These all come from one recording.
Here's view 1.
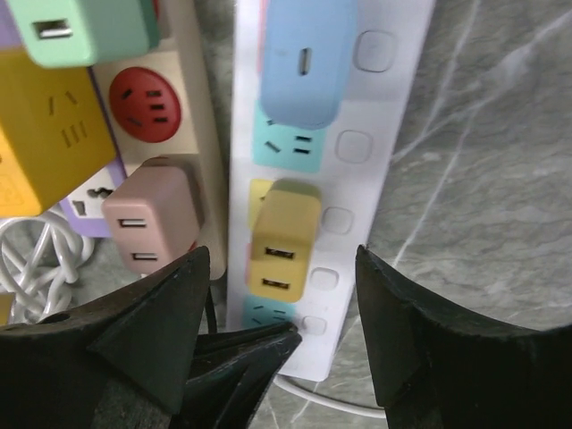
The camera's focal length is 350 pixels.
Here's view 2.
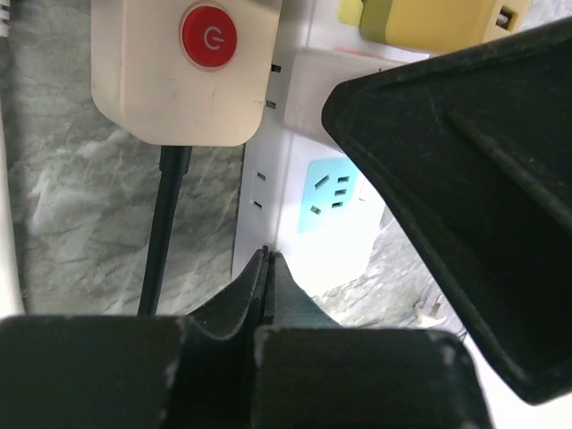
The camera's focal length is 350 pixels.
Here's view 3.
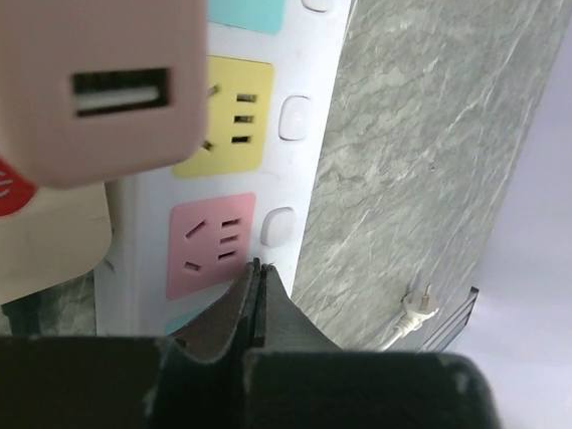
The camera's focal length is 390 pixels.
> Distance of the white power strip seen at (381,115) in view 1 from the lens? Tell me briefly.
Estimated at 0.157 metres.
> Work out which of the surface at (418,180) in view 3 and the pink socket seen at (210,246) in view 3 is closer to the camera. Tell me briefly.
The pink socket seen at (210,246) in view 3, I think.
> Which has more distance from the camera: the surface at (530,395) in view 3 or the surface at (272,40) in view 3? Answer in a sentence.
It's the surface at (530,395) in view 3.
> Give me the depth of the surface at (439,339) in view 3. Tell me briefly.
Approximately 0.580 metres.
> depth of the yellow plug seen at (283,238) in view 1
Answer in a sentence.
It's about 0.144 metres away.
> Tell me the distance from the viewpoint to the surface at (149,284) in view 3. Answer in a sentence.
That's 0.119 metres.
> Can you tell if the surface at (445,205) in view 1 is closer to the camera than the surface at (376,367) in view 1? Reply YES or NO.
NO
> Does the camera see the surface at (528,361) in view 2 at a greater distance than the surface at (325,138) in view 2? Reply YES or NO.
NO
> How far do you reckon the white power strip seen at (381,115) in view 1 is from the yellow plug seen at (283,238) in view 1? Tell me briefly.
About 0.070 metres apart.
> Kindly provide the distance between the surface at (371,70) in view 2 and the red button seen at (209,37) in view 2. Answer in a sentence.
I'd say 0.045 metres.
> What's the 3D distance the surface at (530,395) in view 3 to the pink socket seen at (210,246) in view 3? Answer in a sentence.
It comes to 0.706 metres.
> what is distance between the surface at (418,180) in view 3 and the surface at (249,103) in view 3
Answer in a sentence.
My estimate is 0.217 metres.
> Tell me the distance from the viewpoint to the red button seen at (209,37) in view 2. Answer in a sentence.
The depth is 0.094 metres.
